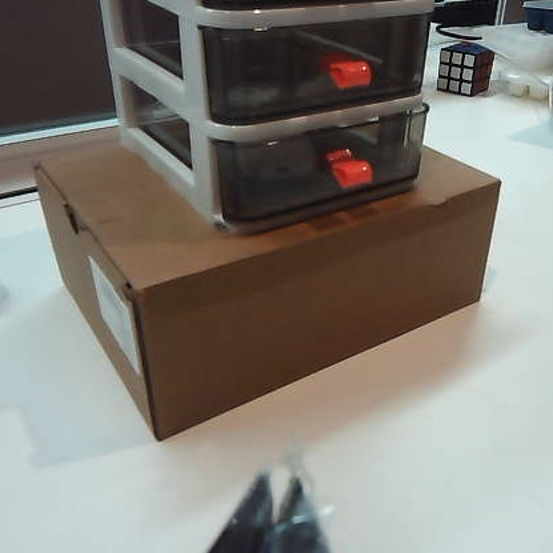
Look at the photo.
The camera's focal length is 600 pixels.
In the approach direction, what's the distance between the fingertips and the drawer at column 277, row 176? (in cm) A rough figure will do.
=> 22
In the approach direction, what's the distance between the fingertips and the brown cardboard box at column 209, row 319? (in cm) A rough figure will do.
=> 17
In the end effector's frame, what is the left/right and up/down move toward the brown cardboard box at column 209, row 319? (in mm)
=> 54 left; 87 down
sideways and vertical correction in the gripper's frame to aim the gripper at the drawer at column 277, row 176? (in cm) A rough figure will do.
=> 2 left; 3 down
